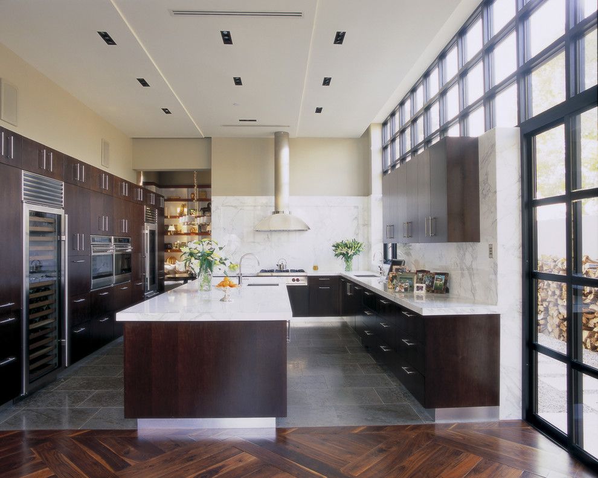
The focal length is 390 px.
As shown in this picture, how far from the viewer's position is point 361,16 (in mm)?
3387

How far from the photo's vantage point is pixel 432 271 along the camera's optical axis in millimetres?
4223

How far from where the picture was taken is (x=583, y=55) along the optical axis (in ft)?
7.59

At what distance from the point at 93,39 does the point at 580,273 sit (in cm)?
444

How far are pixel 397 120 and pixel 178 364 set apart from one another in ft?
16.1

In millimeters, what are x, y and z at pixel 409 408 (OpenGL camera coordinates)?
(919, -1412, -3252)

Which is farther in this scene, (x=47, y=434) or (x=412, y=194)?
(x=412, y=194)

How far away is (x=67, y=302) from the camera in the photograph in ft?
13.6

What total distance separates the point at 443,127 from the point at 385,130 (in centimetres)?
259

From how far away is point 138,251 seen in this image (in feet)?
20.3

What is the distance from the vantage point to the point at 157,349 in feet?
9.40

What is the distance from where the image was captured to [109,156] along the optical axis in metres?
6.34

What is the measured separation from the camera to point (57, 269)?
13.1 ft

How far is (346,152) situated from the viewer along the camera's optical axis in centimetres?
726

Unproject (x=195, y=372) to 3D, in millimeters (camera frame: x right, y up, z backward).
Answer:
(-764, -987, -2877)

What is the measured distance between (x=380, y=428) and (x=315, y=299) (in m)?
3.77

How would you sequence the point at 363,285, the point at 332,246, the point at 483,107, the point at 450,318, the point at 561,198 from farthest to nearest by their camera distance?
the point at 332,246, the point at 363,285, the point at 483,107, the point at 450,318, the point at 561,198

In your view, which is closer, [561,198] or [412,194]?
[561,198]

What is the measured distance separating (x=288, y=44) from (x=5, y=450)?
13.1 ft

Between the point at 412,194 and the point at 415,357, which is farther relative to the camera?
the point at 412,194

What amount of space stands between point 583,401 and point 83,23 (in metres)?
4.76

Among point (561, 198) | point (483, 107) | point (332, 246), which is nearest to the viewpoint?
point (561, 198)

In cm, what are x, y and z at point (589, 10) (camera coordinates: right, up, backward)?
(170, 133, -228)
